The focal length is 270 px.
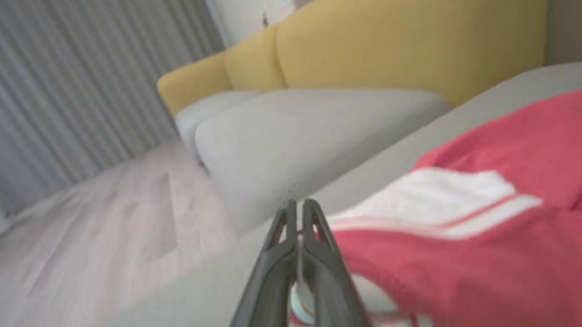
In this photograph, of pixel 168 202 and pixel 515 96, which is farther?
pixel 168 202

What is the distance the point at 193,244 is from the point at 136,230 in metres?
0.516

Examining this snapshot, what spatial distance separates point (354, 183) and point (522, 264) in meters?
0.228

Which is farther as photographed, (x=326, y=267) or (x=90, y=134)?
(x=90, y=134)

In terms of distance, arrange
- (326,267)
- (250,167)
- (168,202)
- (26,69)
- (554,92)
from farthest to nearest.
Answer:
(26,69) > (168,202) > (250,167) > (554,92) > (326,267)

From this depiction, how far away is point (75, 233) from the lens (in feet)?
5.411

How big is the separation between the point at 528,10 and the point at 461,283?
810 mm

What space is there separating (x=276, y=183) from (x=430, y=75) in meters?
0.514

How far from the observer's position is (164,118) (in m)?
3.289

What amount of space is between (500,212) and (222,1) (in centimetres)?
315.1

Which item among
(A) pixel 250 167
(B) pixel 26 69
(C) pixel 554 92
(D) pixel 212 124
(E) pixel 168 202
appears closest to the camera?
(C) pixel 554 92

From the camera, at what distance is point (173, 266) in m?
0.976

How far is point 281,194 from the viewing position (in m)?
0.506

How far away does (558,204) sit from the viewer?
6.40 inches

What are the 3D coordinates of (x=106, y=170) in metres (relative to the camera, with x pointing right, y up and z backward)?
(-2.098, -0.079, -3.097)

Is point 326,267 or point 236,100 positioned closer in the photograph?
point 326,267

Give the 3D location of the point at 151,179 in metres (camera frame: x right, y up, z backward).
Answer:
(-1.060, -0.126, -2.076)

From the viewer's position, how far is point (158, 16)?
304.4 centimetres

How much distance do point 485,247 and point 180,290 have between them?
0.284 meters

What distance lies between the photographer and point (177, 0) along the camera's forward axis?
3.084m

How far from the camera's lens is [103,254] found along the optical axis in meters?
1.259

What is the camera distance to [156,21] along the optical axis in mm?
3044

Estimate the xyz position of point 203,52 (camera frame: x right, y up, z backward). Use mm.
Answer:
(-1020, 1301, -3301)
